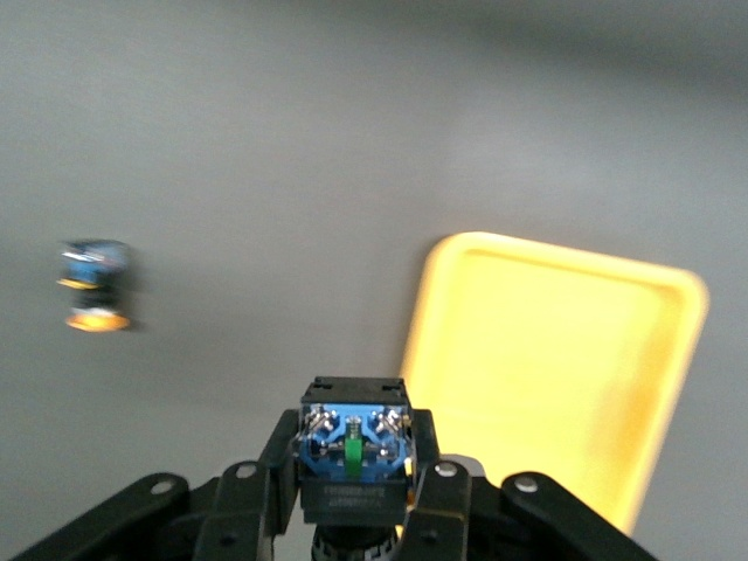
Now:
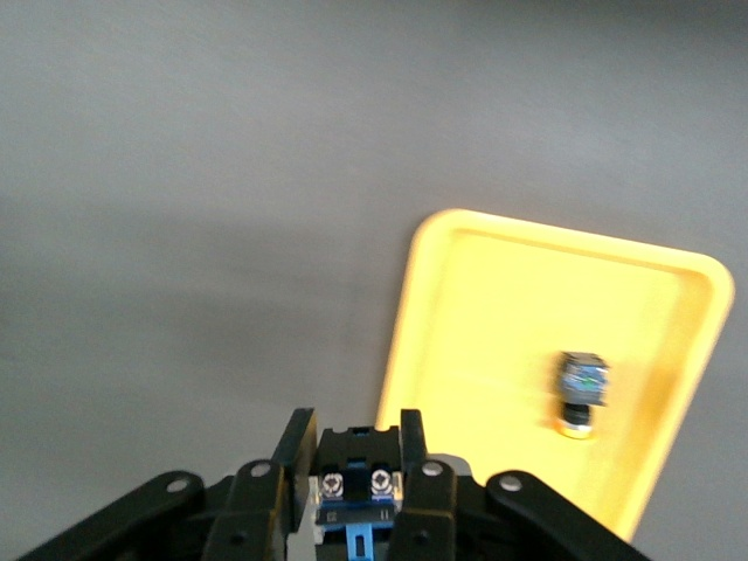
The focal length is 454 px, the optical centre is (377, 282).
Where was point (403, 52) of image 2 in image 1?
[421, 87]
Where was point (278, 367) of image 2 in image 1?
[291, 386]
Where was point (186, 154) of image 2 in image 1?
[206, 176]
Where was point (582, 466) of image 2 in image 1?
[578, 469]
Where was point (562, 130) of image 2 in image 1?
[559, 161]
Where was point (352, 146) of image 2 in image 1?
[371, 171]
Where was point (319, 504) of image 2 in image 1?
moved
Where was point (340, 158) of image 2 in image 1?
[360, 182]
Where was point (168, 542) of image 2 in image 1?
on the gripper
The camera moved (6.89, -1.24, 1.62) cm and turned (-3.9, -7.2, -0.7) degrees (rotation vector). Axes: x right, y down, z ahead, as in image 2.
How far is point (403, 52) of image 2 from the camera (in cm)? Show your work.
In image 1: (421, 87)
Lens distortion: small
Corrected for the turn = (421, 87) rotated by (3.9, 7.2, 0.7) degrees = (485, 45)
Shift in x = 485 - 403 = 82 px
Pixels from centre = 485 - 377 = 108 px
Depth = (focal length * move right - pixels from centre * move ahead) / shift = (454 * 6.89 - 108 * 1.62) / 82 = (3128.06 - 174.96) / 82 = 2953.1 / 82 = 36.0 cm
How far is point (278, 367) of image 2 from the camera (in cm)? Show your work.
In image 1: (291, 386)
Lens distortion: small
Corrected for the turn = (291, 386) rotated by (3.9, 7.2, 0.7) degrees = (349, 352)
Shift in x = 349 - 278 = 71 px
Pixels from centre = 349 - 377 = -28 px
Depth = (focal length * move right - pixels from centre * move ahead) / shift = (454 * 6.89 - (-28) * 1.62) / 71 = (3128.06 - (-45.36)) / 71 = 3173.42 / 71 = 44.7 cm
